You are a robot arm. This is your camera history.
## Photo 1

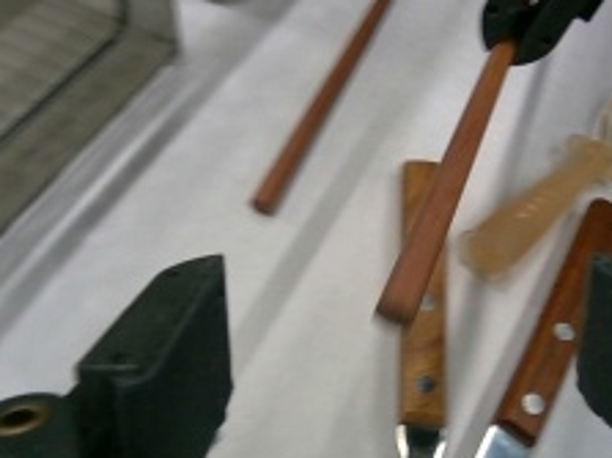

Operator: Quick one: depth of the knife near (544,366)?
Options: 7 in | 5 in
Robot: 7 in
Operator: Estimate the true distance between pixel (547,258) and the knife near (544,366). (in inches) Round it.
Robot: 2 in.
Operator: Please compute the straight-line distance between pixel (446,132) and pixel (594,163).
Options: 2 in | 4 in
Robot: 2 in
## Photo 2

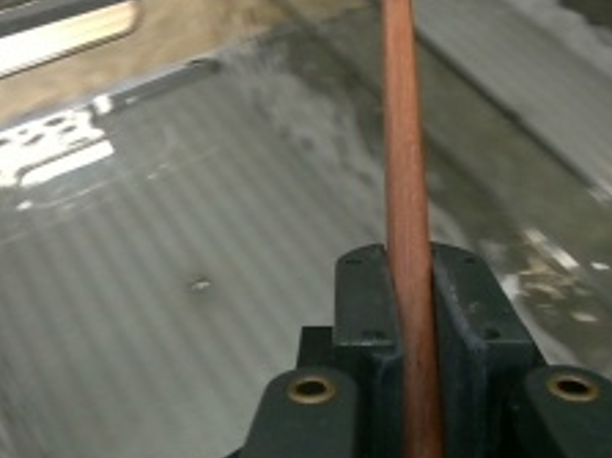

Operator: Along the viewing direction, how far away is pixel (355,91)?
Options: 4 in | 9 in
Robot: 9 in
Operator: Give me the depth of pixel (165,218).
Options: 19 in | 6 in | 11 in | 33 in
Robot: 11 in
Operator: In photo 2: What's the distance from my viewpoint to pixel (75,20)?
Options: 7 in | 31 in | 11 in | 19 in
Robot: 11 in
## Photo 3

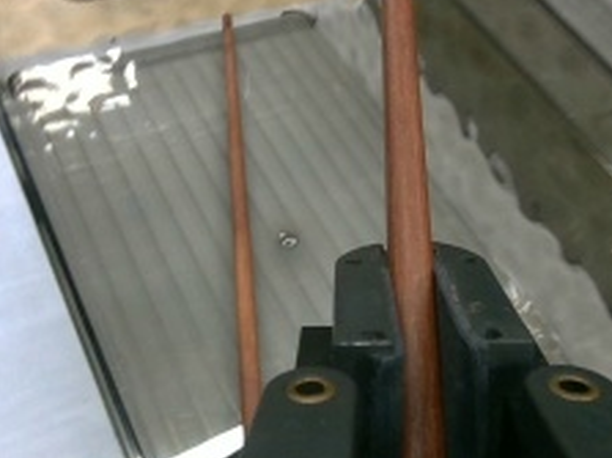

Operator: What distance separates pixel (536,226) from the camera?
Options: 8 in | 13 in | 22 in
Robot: 8 in
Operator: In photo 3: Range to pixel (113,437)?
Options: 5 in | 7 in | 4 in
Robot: 7 in
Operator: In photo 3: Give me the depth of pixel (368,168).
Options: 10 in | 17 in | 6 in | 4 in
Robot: 10 in
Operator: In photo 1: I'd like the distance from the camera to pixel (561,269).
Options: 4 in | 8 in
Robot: 8 in
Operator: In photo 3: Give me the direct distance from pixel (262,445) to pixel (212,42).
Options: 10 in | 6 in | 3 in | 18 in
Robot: 10 in
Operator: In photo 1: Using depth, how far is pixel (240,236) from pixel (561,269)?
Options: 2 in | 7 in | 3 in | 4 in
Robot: 4 in
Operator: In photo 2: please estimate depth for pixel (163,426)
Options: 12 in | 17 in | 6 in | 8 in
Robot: 8 in
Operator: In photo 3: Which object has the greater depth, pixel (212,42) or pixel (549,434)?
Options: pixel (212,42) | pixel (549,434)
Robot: pixel (212,42)
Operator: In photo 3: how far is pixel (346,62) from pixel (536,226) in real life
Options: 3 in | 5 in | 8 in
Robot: 5 in
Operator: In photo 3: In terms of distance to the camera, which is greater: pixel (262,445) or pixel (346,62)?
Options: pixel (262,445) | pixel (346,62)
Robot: pixel (346,62)
